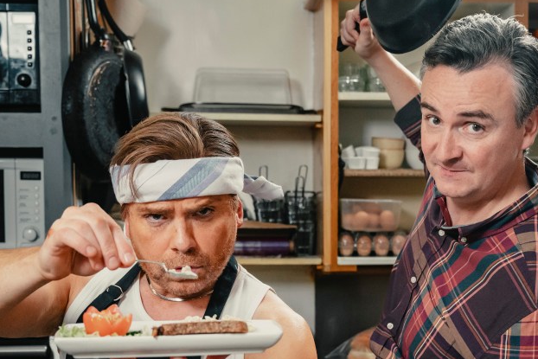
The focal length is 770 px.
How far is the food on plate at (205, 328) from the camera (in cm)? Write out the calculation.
Edges: (152, 329), (248, 325)
Real span ≈ 15.4 cm
Span in pixels = sqrt((248 - 152)^2 + (329 - 325)^2) = 96 px
Distance = focal length * real span / span in pixels = 770 * 15.4 / 96 = 123.5 cm
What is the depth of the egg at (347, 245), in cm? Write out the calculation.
Edges: (346, 231), (346, 256)
Real span ≈ 10.2 cm
Span in pixels = 256 - 231 = 25 px
Distance = focal length * real span / span in pixels = 770 * 10.2 / 25 = 314.2 cm
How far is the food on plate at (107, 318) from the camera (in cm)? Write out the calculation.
Edges: (82, 321), (132, 319)
Real span ≈ 8.1 cm
Span in pixels = sqrt((132 - 82)^2 + (321 - 319)^2) = 50 px
Distance = focal length * real span / span in pixels = 770 * 8.1 / 50 = 124.7 cm
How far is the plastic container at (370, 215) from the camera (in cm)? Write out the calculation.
Edges: (340, 215), (401, 216)
Real span ≈ 24.8 cm
Span in pixels = sqrt((401 - 340)^2 + (216 - 215)^2) = 61 px
Distance = focal length * real span / span in pixels = 770 * 24.8 / 61 = 313.0 cm
